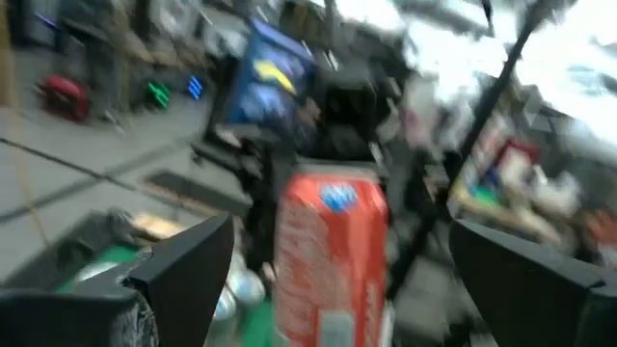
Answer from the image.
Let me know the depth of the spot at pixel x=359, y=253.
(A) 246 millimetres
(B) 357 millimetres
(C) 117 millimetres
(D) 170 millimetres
(D)
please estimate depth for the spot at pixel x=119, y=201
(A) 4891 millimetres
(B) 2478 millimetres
(B)
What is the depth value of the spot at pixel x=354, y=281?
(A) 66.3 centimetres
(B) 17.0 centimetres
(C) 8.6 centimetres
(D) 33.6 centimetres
(B)
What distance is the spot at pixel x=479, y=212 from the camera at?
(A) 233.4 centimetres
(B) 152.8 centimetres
(A)
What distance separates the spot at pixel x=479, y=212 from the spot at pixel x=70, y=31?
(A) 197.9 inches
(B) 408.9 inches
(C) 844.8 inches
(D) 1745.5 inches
(A)
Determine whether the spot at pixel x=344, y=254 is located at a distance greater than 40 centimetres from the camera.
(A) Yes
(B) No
(B)
